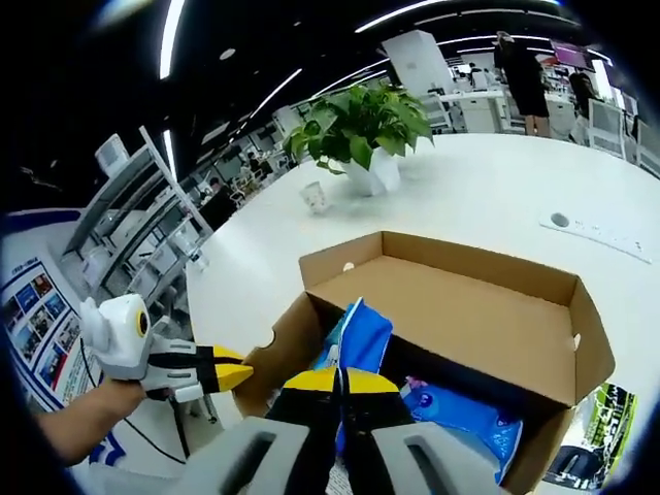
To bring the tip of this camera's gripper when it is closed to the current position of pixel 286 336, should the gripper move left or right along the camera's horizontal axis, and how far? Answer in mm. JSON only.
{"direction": "left", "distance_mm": 76}

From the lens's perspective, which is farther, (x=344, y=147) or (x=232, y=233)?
(x=232, y=233)

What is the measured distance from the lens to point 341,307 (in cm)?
21.4

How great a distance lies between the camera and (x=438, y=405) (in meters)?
0.136

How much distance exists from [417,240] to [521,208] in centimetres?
24.7

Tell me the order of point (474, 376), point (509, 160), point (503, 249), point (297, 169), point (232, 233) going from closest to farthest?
point (474, 376) < point (503, 249) < point (509, 160) < point (232, 233) < point (297, 169)

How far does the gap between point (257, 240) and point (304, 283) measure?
551 mm

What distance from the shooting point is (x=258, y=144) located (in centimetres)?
536.0

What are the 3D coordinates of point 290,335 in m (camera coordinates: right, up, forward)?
(-0.060, -0.086, 0.252)

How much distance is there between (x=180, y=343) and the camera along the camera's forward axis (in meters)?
0.194

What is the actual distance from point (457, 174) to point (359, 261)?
1.305 feet

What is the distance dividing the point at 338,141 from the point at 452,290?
15.86 inches

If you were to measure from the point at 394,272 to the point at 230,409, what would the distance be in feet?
1.127

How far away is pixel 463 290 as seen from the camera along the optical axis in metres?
0.219

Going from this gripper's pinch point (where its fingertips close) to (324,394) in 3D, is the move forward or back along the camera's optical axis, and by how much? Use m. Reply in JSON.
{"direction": "back", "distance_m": 0.051}

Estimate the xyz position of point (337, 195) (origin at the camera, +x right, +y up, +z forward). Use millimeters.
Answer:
(-7, 233, 698)

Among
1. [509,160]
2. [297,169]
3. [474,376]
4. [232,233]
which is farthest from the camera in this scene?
[297,169]

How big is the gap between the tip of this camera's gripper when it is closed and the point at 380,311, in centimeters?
7.8

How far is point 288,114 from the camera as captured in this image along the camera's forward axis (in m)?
5.105

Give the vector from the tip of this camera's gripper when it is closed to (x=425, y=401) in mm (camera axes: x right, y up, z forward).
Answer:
(58, -56, 16)

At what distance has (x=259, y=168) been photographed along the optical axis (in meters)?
4.894

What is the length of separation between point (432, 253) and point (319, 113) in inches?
14.34

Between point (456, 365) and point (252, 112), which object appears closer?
point (456, 365)

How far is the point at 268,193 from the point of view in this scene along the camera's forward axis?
4.305ft

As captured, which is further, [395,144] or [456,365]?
[395,144]

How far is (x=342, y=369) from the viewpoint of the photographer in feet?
0.371

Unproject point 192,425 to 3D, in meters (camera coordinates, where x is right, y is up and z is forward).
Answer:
(-1.178, -1.276, 1.080)
